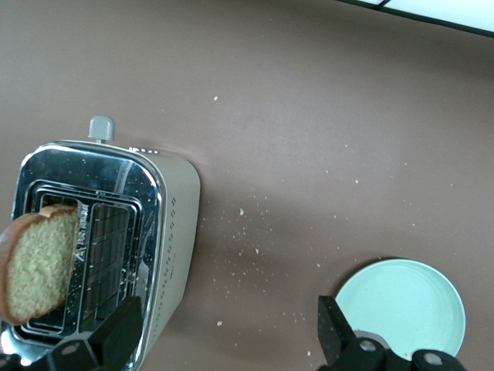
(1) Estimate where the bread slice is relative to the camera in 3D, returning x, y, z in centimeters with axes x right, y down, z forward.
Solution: (-19.3, 5.0, 27.2)
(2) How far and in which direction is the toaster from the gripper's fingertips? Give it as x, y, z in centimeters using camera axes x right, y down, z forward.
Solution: (-9.9, -5.6, 11.9)
